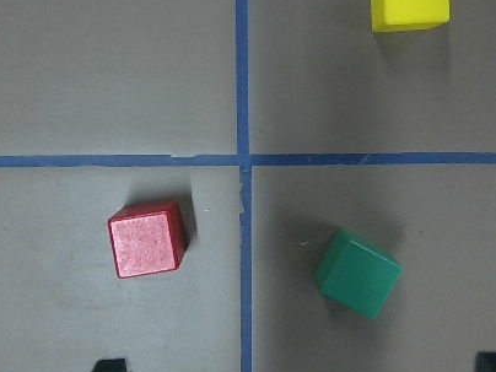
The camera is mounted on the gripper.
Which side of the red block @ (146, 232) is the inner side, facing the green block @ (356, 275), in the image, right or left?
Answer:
right
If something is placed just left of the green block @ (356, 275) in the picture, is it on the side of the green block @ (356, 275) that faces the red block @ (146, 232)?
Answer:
yes
